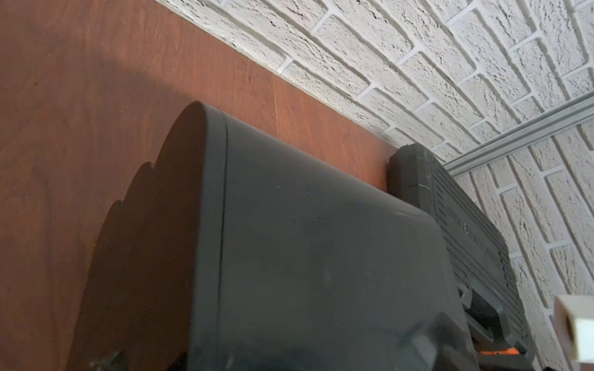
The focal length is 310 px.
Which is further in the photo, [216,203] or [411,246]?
[411,246]

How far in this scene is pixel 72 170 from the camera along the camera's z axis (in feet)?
0.811

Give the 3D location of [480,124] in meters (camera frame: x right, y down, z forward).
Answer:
(0.423, -0.133, 0.733)

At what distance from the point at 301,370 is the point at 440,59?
1.904 ft

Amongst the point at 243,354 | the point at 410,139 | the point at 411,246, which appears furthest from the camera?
the point at 410,139

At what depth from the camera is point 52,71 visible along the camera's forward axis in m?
0.266

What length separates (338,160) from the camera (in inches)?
20.85

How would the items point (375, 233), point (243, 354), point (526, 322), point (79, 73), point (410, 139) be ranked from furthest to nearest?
point (410, 139) → point (526, 322) → point (79, 73) → point (375, 233) → point (243, 354)

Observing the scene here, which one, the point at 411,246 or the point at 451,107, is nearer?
the point at 411,246

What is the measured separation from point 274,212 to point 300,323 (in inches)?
1.60

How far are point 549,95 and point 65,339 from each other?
34.41 inches

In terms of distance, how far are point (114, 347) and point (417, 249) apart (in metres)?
0.173

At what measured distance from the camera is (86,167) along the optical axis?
0.256 m

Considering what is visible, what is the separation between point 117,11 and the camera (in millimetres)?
336

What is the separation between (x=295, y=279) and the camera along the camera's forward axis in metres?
0.119

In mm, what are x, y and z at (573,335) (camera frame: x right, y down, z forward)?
(176, 90, 206)

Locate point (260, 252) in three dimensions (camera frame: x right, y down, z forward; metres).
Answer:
(-0.014, 0.023, 0.113)

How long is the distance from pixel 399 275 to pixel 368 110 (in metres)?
0.522

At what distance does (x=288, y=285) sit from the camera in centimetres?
11.6

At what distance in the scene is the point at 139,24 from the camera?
0.350 meters

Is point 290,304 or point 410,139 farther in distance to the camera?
point 410,139

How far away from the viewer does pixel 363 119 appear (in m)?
0.673

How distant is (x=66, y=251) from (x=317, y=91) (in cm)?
46.7
